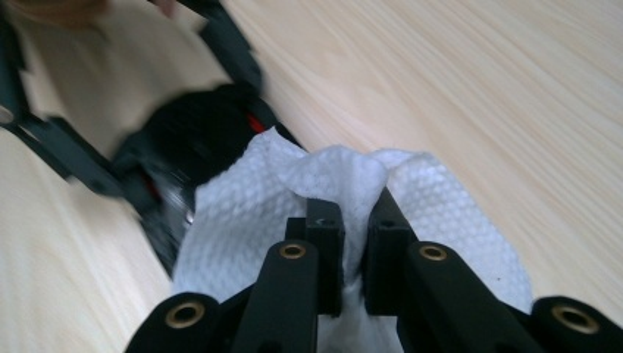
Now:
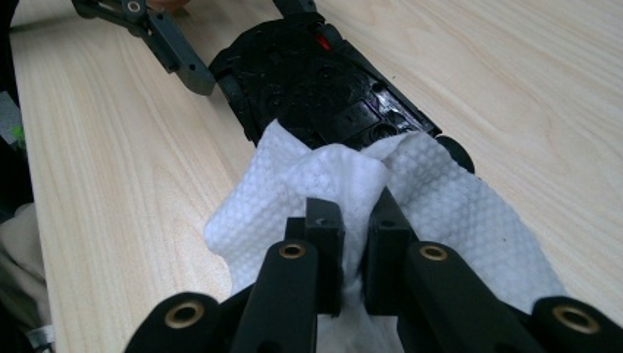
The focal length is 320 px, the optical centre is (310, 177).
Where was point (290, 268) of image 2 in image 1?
on the gripper
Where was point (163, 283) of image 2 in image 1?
out of view
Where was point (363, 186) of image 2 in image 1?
moved
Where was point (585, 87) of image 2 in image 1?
[523, 179]
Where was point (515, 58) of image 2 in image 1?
[463, 137]
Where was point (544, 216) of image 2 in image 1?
hidden
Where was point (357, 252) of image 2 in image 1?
moved
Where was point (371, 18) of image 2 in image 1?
[321, 67]
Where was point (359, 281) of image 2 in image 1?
moved
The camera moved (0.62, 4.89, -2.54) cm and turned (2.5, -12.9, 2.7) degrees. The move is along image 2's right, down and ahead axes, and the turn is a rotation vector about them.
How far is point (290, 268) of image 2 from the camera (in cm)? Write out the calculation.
In image 1: it moves with the camera, so can't triangulate
Depth ≈ 6.4 cm
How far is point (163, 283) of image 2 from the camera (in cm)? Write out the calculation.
In image 1: out of view, so can't triangulate
Depth ≈ 14.7 cm
